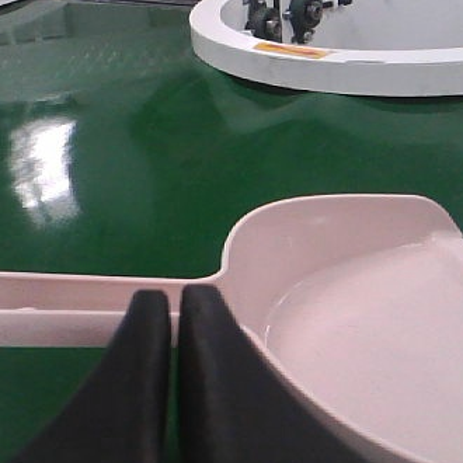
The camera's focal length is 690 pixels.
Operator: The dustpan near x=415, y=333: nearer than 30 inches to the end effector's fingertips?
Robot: yes
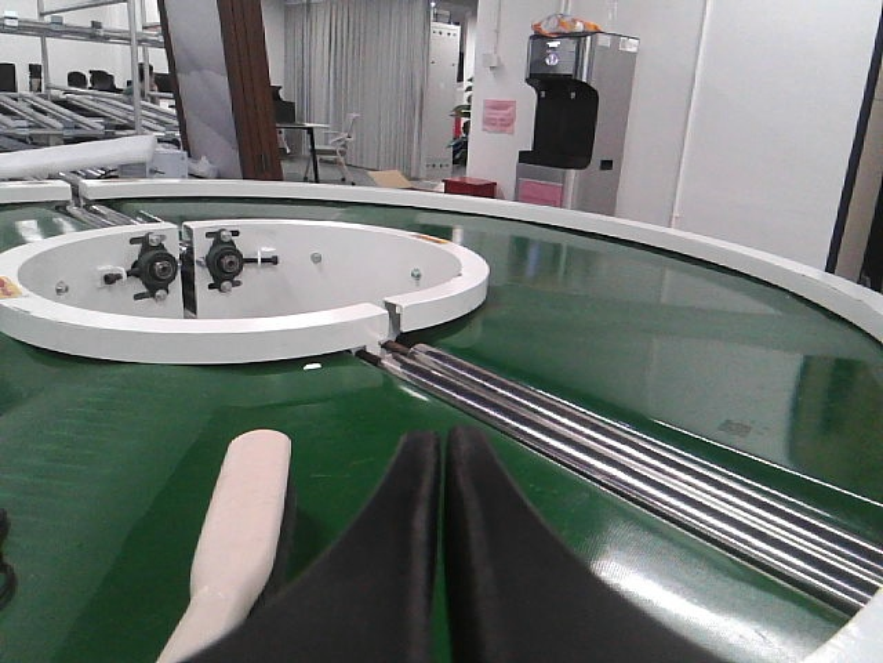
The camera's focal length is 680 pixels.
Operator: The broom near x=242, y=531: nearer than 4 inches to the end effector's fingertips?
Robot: no
